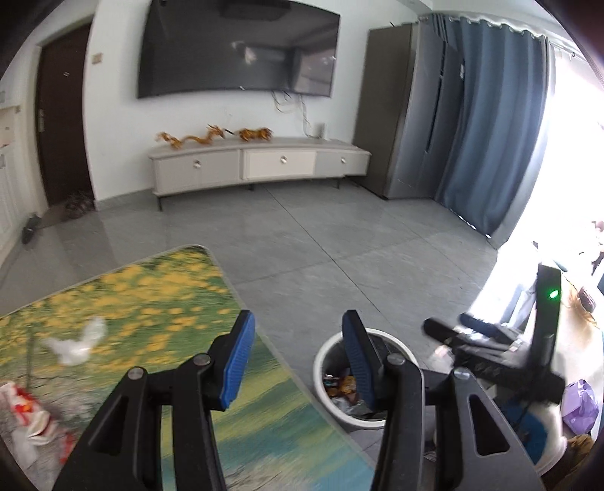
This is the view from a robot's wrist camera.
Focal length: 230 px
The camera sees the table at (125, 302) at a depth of 0.27 metres.
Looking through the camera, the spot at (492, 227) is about 1.66 metres away.
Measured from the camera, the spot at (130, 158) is 1.29 metres away.
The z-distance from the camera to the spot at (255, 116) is 1.58 metres.
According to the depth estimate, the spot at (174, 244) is 1.13 metres from the camera.
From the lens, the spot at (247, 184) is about 1.86 metres away.
